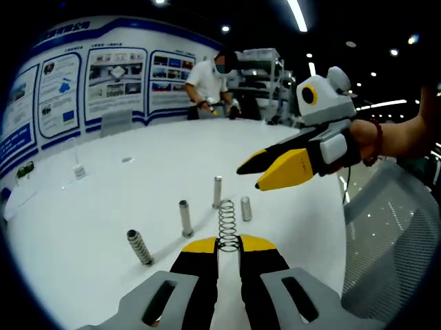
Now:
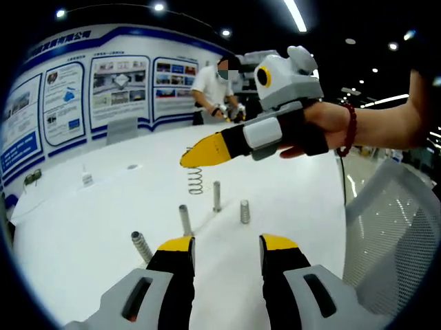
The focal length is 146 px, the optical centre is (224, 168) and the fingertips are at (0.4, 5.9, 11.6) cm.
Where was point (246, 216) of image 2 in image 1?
[247, 213]
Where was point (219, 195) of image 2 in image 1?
[220, 191]
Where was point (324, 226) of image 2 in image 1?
[325, 225]
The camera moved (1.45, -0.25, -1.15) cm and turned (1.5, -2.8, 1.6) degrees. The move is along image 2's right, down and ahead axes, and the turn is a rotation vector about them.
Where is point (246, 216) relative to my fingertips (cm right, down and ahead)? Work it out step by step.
Match in image 1: (247, 213)
Lens distortion: small
Without the rotation = (247, 213) rotated by (-1.5, 2.8, -1.6) degrees = (256, 217)
Parallax in x = 256 - 246 = 10 px
Pixels from centre = 256 - 224 = 32 px
Depth = (focal length × move right - pixels from centre × move ahead) / parallax = (146 × 1.45 - 32 × (-1.15)) / 10 = (211.7 - (-36.8)) / 10 = 248.5 / 10 = 24.9 cm
Right of the camera ≈ 4.0 cm
Down from the camera ≈ 8.6 cm
From the fingertips = (right, down, depth) - fingertips = (4.0, 8.6, 24.9) - (0.4, 5.9, 11.6) = (3.6, 2.7, 13.3) cm
If I closed now, would that point be between the fingertips? no
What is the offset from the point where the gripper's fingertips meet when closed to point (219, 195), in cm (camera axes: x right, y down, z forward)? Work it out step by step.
Match in image 1: (220, 191)
Lens distortion: small
Without the rotation = (220, 191) rotated by (-1.5, 2.8, -1.6) degrees = (228, 195)
Parallax in x = 228 - 219 = 9 px, too small to triangulate
Estimated depth ≈ 25.1 cm
Right of the camera = (x - centre x) × depth / focal length = (219 - 224) × 25.1 / 146 = -0.9 cm
Down from the camera = (y - centre y) × depth / focal length = (195 - 168) × 25.1 / 146 = 4.6 cm
From the fingertips = (right, down, depth) - fingertips = (-0.9, 4.6, 25.1) - (0.4, 5.9, 11.6) = (-1.3, -1.3, 13.5) cm
If I closed now, would that point be between the fingertips? no
